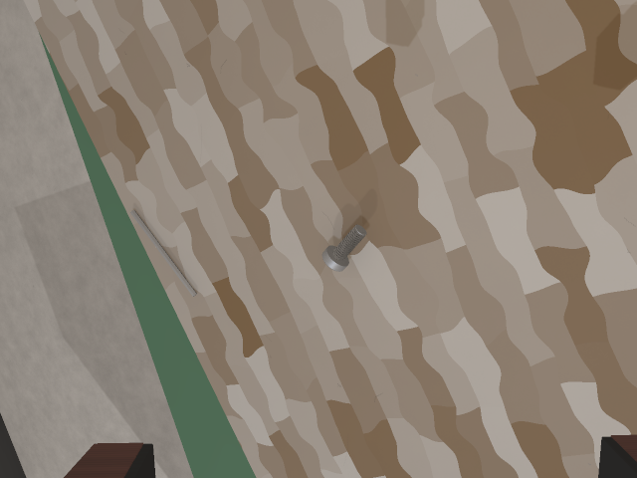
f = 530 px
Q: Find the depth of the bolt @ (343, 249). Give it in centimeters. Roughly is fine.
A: 28 cm
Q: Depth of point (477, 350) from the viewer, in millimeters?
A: 276 mm
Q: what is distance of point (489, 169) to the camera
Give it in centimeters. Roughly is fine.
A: 25 cm
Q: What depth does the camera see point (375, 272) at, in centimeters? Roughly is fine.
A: 29 cm
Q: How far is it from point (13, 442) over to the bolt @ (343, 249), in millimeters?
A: 2307 mm
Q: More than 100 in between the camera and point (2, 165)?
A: No
